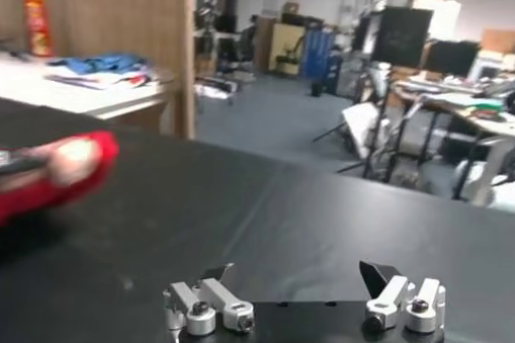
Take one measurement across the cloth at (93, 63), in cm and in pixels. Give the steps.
True size ~ 29.7 cm
Opposite edges: (50, 65), (148, 62)
Size in the image = sqrt((148 - 50)**2 + (65 - 62)**2) = 98 px
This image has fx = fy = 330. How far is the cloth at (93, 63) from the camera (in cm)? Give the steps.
Distance = focal length * true size / size in the image = 330 * 29.7 / 98 = 100.0 cm
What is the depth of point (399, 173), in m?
2.867
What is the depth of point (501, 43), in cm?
578.5
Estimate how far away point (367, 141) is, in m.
3.201
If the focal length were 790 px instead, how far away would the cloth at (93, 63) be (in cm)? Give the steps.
Distance = focal length * true size / size in the image = 790 * 29.7 / 98 = 239.4 cm
